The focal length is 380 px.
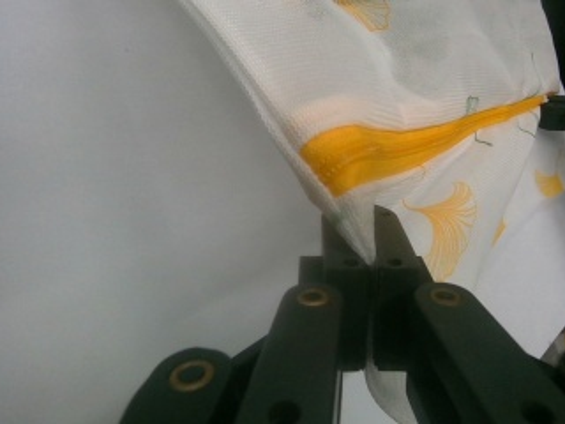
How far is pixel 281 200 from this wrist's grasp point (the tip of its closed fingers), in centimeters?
8.9

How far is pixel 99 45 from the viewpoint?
166mm

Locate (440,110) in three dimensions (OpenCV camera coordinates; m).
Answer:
(0.099, -0.064, 0.232)

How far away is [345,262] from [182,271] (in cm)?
10.1

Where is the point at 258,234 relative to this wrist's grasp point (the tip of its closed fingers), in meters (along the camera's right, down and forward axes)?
(-0.031, 0.003, 0.076)

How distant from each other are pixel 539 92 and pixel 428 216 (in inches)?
8.08

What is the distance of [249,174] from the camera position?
0.628 feet

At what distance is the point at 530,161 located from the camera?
314mm

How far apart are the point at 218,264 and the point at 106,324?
0.161ft

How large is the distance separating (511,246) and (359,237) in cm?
26.3

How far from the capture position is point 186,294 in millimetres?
168

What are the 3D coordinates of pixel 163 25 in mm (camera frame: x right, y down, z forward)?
(-54, -86, 181)

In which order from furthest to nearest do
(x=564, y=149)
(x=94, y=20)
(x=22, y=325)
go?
1. (x=564, y=149)
2. (x=94, y=20)
3. (x=22, y=325)

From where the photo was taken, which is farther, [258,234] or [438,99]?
[438,99]

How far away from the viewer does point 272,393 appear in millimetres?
51

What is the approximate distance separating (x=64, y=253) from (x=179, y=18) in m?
0.117

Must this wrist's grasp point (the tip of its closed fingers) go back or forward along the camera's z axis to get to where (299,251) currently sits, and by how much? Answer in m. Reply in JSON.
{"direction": "forward", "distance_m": 0.085}

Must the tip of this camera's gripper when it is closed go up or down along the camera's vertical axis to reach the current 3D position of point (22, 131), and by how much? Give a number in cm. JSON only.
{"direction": "up", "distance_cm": 3.7}

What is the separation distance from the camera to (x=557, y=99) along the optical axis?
31.5 centimetres

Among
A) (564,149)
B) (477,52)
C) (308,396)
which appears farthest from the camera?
(564,149)

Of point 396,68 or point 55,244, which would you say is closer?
point 55,244

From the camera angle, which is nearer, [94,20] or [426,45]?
[94,20]

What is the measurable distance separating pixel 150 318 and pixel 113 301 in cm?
1.6

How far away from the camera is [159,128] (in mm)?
173

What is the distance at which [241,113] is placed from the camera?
0.636 ft

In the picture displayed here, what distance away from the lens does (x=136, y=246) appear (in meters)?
0.162

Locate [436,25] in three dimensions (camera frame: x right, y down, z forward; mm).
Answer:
(105, -127, 251)
